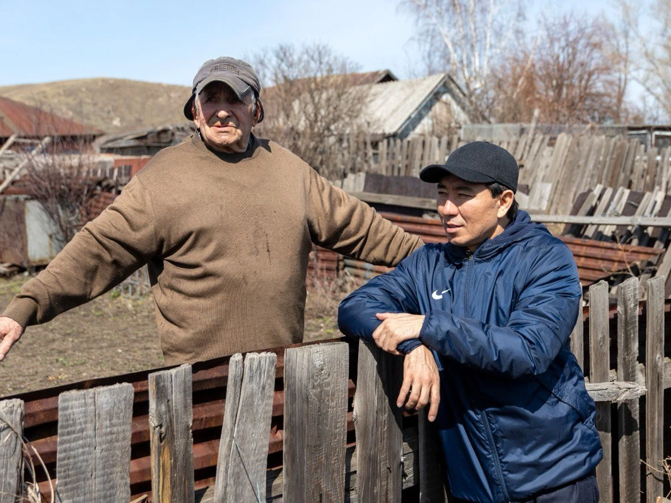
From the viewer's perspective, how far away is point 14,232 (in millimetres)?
11645

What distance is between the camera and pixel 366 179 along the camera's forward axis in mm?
10486

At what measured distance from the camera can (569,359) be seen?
2.17 metres

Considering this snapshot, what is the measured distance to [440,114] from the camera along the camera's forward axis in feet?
85.5

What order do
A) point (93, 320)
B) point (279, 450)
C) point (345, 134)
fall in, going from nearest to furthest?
point (279, 450) < point (93, 320) < point (345, 134)

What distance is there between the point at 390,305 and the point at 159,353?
548cm

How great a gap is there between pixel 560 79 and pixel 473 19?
4683mm

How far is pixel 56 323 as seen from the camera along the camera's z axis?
8566mm

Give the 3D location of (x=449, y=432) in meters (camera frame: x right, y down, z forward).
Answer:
(0.35, 0.57, 2.20)

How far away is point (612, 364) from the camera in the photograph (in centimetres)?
310

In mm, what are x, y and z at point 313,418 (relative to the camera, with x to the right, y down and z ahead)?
(-63, 485, 2039)

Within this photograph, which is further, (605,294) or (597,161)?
(597,161)

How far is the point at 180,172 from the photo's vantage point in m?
2.64

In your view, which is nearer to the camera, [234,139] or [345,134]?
[234,139]

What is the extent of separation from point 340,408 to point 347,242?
1.04 meters

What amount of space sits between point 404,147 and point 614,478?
14.4 m

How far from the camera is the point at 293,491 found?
2035 mm

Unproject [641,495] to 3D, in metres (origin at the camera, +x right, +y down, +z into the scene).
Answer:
(1.39, 1.11, 3.21)

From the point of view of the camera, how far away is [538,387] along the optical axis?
2.03 m

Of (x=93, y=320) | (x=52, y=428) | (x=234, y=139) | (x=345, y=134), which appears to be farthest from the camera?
(x=345, y=134)

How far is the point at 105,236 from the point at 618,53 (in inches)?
1706

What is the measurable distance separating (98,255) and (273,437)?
941 mm
